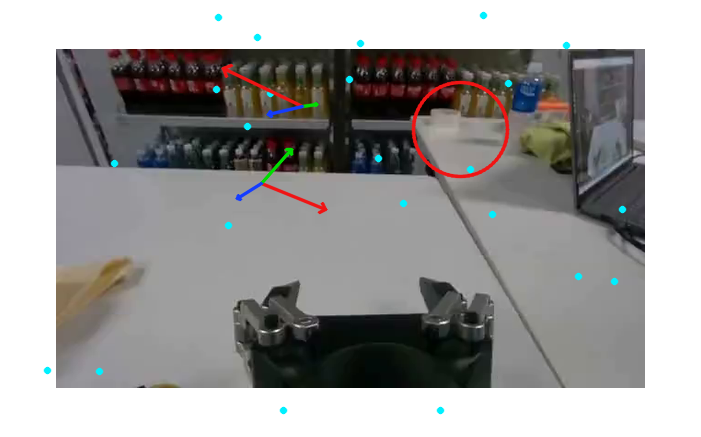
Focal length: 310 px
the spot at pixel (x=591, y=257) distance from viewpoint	41 cm
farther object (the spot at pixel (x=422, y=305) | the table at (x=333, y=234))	the table at (x=333, y=234)
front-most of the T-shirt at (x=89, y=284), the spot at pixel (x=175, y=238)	the T-shirt at (x=89, y=284)
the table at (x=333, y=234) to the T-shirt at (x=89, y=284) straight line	28 cm
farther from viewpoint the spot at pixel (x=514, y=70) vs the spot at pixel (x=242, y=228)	the spot at pixel (x=514, y=70)
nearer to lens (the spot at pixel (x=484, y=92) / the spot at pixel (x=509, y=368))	the spot at pixel (x=509, y=368)
